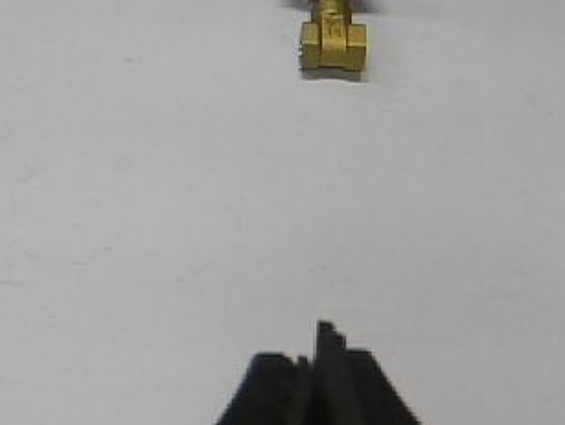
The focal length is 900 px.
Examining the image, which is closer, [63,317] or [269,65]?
[63,317]

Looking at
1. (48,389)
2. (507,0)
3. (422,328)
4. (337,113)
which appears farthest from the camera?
(507,0)

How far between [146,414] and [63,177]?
0.422ft

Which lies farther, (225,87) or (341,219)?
(225,87)

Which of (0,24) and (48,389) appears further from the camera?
(0,24)

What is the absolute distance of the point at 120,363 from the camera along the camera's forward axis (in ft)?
1.177

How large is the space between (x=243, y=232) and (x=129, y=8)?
0.170 metres

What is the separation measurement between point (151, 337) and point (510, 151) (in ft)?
0.662

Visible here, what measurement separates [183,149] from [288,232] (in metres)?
0.070

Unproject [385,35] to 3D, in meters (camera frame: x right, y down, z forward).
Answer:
(0.058, -0.099, 0.501)

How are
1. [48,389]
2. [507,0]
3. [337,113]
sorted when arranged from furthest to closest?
[507,0], [337,113], [48,389]

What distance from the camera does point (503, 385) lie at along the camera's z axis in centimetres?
36.1

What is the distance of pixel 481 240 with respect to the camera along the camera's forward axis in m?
0.410

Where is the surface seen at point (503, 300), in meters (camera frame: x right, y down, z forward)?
(0.096, 0.038, 0.388)

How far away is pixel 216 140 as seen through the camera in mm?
441

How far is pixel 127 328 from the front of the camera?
0.369m

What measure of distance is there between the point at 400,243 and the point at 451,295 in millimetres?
34

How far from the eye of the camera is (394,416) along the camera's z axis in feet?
0.339

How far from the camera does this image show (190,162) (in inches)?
16.95

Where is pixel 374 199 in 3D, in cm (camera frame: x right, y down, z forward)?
(4.3, -0.6, 42.3)

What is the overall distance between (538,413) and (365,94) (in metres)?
0.190

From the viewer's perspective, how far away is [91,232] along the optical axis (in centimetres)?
40.0

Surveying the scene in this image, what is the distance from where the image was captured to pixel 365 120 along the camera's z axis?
17.99 inches
